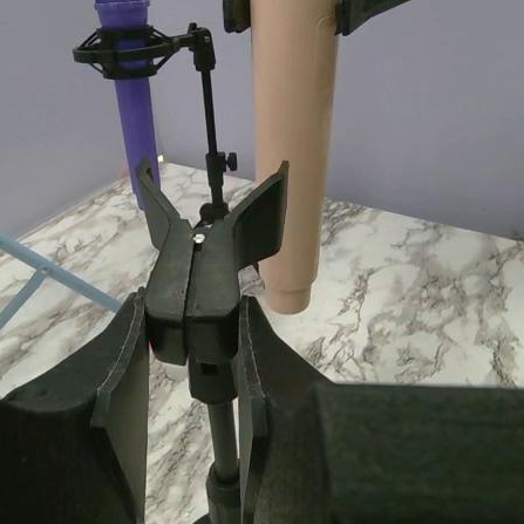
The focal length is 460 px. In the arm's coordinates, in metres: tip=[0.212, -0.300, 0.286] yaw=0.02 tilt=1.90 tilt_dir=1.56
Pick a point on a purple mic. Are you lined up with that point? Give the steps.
Purple mic: at (122, 2)
Going straight down, the gripper lands at: (197, 306)
Offset right in the picture ≈ -0.067 m
Offset up in the picture ≈ 0.326 m
Picture right, in the arm's axes = (cos(yaw), sin(yaw)) = (cos(0.02), sin(0.02)) = (1.000, 0.020)
Picture up, in the arm's axes = (-sin(yaw), cos(yaw)) = (-0.020, 1.000)
Move = offset right · picture right + offset up · picture up = -0.067 · (1.000, 0.020) + 0.326 · (-0.020, 1.000) = (-0.074, 0.325) m
Goal = tip + move = (0.212, -0.300) + (-0.074, 0.325) = (0.138, 0.025) m
Distance to move = √((-0.074)² + 0.325²) = 0.333 m
Lined up (within 0.02 m)? 0.333 ≥ 0.02, so no
